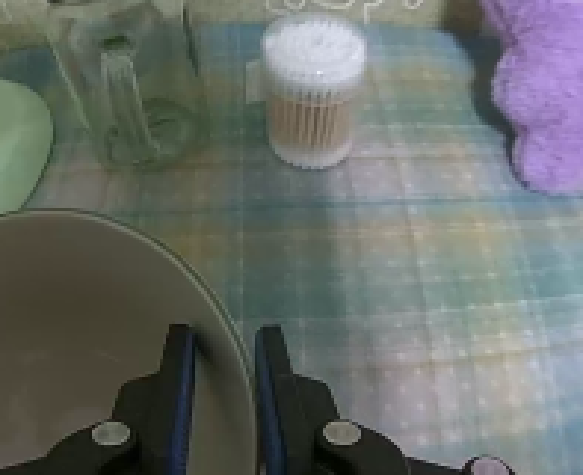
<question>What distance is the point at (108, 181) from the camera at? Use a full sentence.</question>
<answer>The distance from the camera to the point at (108, 181) is 28.2 cm.</answer>
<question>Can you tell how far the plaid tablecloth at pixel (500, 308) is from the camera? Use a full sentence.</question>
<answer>From where the picture was taken, the plaid tablecloth at pixel (500, 308) is about 24.3 cm away.</answer>
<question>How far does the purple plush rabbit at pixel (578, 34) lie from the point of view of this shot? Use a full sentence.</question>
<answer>Along the camera's viewing axis, the purple plush rabbit at pixel (578, 34) is 22.3 cm out.</answer>
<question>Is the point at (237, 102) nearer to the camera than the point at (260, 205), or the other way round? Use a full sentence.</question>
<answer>The point at (260, 205) and the point at (237, 102) differ in depth, and the closer of them is the point at (260, 205).</answer>
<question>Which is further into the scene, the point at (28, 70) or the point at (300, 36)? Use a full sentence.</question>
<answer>Between the point at (28, 70) and the point at (300, 36), the more distant from the lens is the point at (28, 70).</answer>
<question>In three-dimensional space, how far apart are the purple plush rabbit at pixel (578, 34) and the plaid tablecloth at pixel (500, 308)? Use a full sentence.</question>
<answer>The vector from the purple plush rabbit at pixel (578, 34) to the plaid tablecloth at pixel (500, 308) has a length of 16.1 cm.</answer>
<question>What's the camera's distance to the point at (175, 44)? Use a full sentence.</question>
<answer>From the lens, the point at (175, 44) is about 21.2 cm away.</answer>
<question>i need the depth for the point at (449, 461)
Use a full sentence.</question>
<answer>The distance between the lens and the point at (449, 461) is 20.2 cm.</answer>
